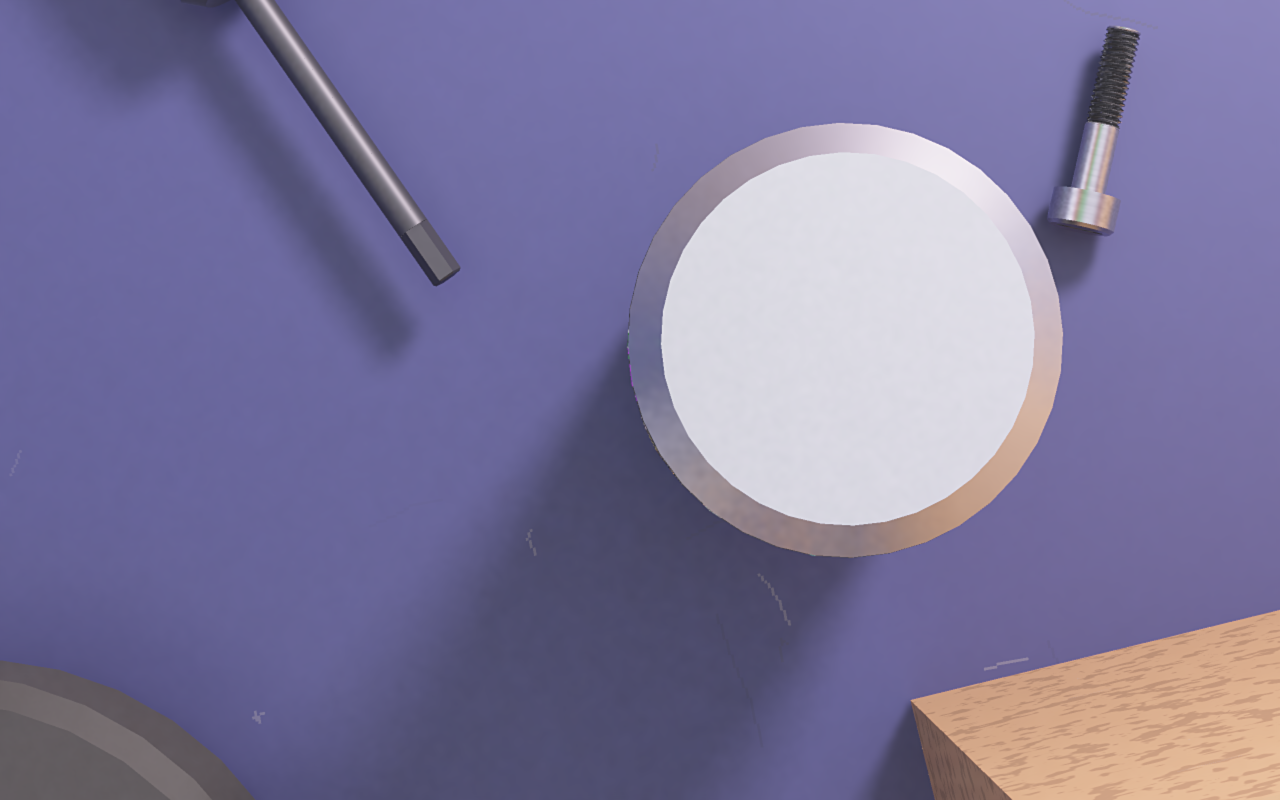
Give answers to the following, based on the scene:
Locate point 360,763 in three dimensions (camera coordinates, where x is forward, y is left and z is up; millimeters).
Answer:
(464, 47, -61)

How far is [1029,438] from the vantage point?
13.12 inches

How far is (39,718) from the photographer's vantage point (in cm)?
43.0

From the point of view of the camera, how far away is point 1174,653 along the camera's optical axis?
43.9cm

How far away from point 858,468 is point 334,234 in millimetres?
160

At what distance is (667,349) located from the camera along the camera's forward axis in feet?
1.086

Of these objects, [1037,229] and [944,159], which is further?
[1037,229]

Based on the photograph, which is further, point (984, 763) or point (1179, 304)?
point (1179, 304)

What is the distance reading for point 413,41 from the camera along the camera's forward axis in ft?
1.529

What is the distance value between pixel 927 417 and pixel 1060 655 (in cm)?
14.4

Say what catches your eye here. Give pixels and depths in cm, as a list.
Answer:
- can (845, 340): 33.1 cm

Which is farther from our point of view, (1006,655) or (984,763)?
(1006,655)

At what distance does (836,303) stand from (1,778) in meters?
0.173

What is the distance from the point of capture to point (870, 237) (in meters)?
0.331

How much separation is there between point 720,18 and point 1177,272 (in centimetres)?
8.9

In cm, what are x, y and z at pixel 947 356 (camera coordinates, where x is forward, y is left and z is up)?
(33.1, -3.7, 0.5)

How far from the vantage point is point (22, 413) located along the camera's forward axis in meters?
0.465

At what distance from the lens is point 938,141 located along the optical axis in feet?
1.527
